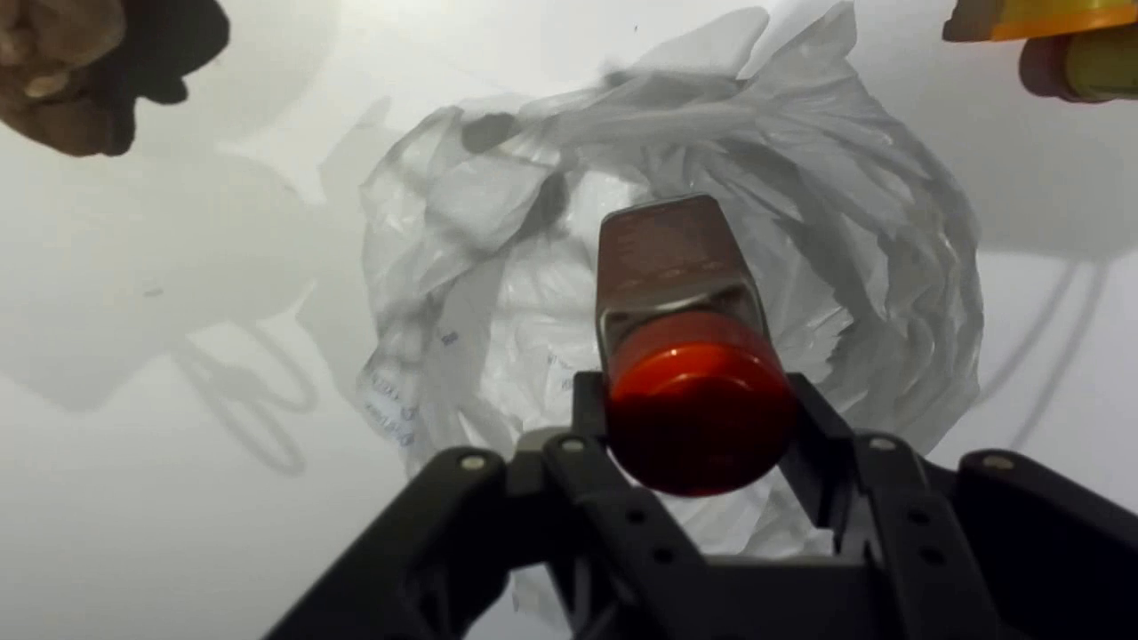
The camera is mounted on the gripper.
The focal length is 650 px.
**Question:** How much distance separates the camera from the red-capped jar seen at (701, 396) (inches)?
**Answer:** 5.9 in

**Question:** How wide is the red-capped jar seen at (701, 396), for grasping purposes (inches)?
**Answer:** 1.7 in

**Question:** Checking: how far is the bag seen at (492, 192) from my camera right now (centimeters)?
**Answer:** 24.7 cm

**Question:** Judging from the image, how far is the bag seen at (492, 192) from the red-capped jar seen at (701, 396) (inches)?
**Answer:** 5.2 in

